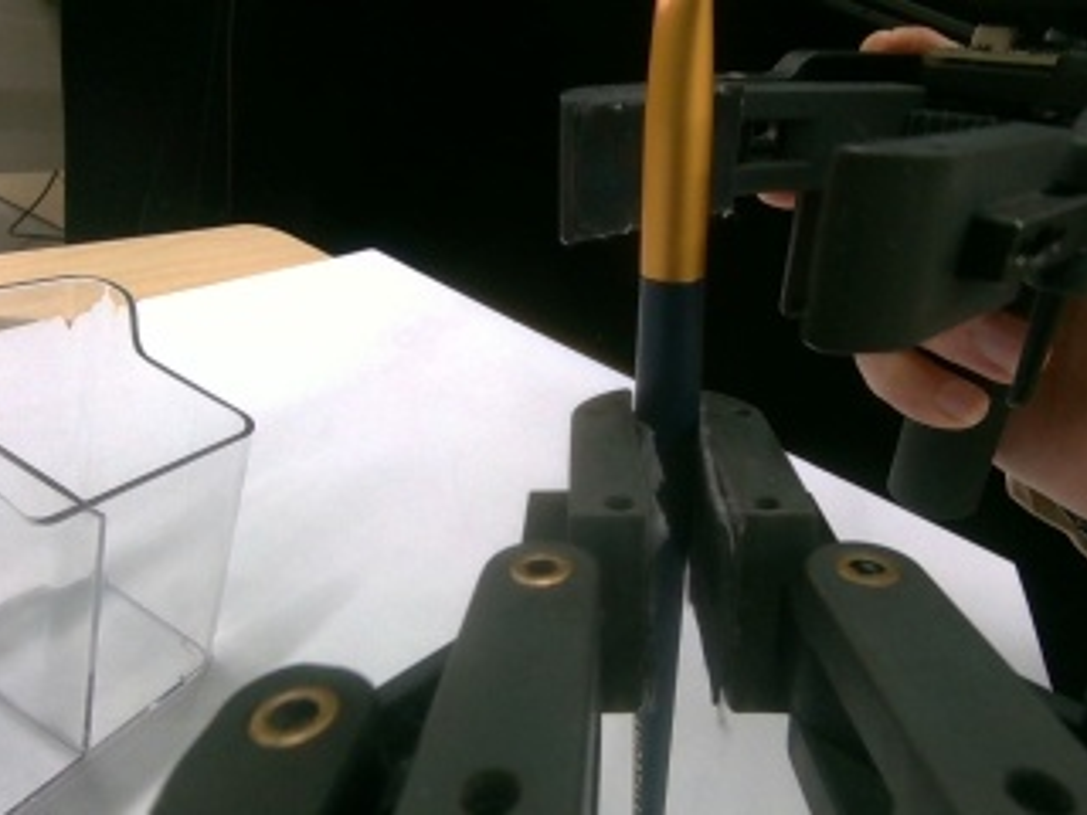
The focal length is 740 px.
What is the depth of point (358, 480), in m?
0.316
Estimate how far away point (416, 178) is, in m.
1.039
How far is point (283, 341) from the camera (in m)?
0.393
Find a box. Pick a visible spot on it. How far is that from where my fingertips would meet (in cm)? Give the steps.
Where the fingertips would meet: pixel (654, 456), depth: about 11.4 cm
Box: pixel (79, 466), depth: about 20.9 cm
Ahead = object depth - fingertip depth = 20.9 - 11.4 = 9.5 cm
Right of the fingertips: about -15.6 cm
Down from the fingertips: about 0.9 cm
Total distance = sqrt(ahead^2 + right^2 + down^2) = sqrt(9.5^2 + (-15.6)^2 + 0.9^2) = 18.3 cm
